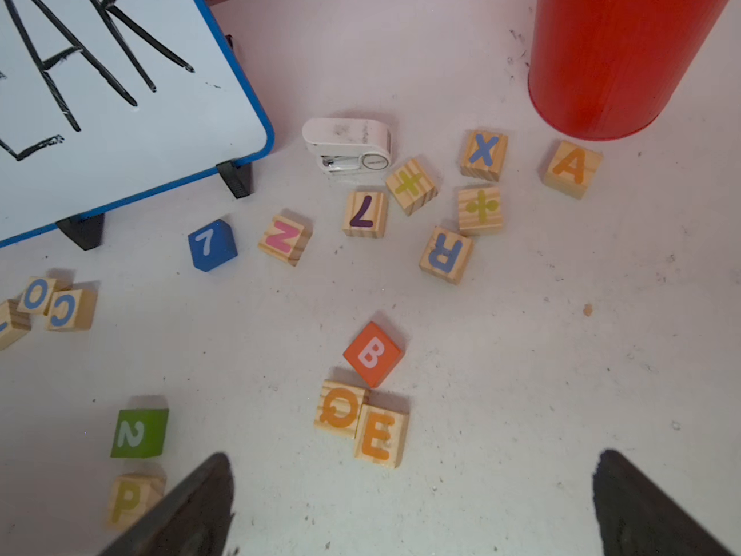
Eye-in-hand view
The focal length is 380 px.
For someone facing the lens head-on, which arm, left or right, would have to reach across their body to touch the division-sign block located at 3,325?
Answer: Left.
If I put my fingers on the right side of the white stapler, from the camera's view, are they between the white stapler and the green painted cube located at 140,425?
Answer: No.
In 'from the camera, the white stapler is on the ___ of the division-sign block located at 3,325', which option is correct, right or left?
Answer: Right.
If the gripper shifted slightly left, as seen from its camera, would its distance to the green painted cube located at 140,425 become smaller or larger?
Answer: Smaller.
